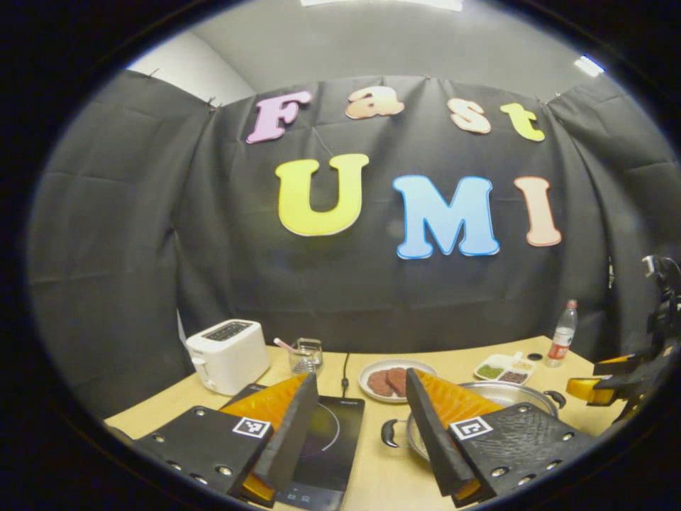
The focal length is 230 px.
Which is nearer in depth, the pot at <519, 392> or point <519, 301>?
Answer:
the pot at <519, 392>
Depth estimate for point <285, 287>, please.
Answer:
82.3 centimetres
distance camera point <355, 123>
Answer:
80.5 centimetres
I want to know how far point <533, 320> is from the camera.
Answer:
62.7 centimetres
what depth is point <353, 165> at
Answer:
78.4 centimetres
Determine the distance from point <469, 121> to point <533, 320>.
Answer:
100.4 centimetres
